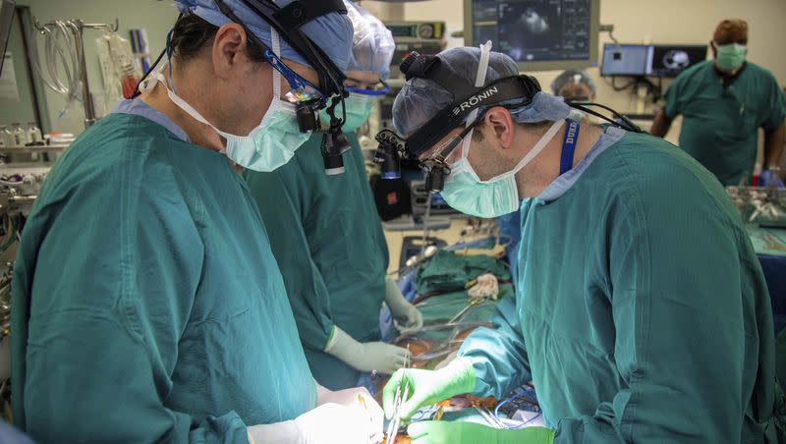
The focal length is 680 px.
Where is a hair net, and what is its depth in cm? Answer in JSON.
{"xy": [466, 66], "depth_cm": 115.2}
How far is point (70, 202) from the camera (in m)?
0.853
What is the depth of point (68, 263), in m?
0.825
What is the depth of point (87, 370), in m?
0.810
